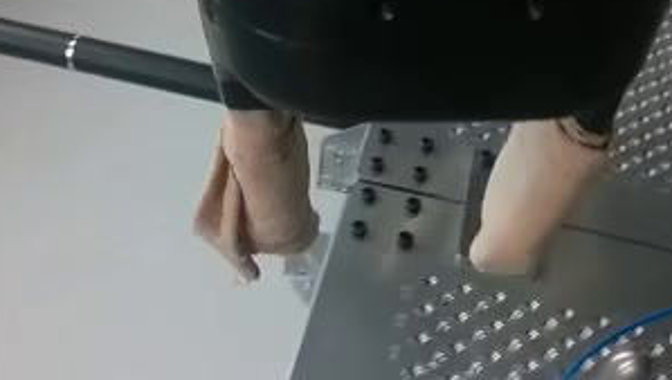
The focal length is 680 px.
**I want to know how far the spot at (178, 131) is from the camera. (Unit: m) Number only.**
1.57

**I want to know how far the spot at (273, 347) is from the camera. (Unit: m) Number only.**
1.21

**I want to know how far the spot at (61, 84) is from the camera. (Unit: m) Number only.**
1.64

